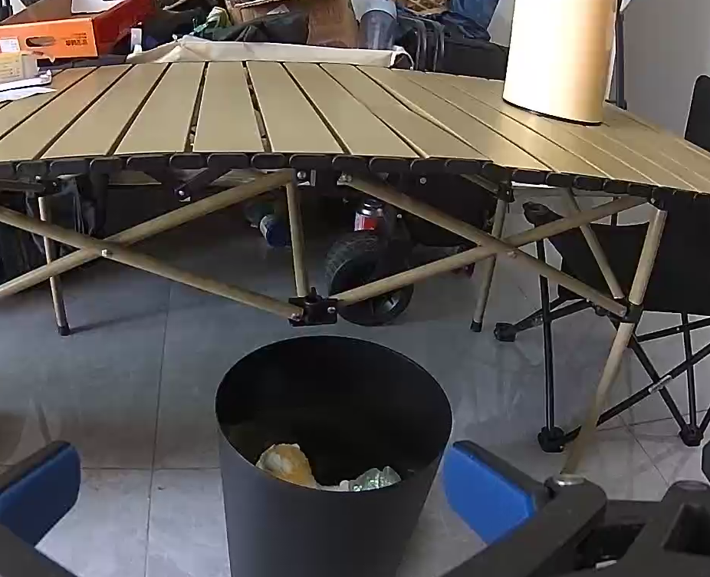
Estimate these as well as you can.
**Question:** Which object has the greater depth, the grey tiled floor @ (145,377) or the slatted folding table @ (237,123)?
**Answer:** The grey tiled floor.

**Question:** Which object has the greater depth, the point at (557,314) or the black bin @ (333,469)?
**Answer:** The point at (557,314).

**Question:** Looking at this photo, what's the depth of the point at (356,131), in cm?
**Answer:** Around 49.9cm.

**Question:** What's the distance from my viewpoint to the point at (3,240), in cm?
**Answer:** Around 104.3cm.

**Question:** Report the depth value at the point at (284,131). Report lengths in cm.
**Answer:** Around 47.7cm.

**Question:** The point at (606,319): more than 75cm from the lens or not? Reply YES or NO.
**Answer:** YES.

